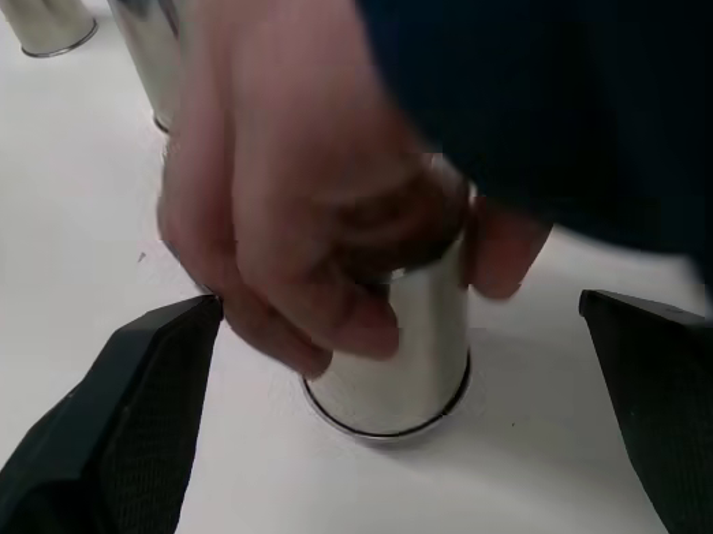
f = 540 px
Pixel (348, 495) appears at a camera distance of 17 centimetres.
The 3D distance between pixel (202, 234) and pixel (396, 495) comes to 11 centimetres.
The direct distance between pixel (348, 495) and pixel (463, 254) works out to 9 centimetres.
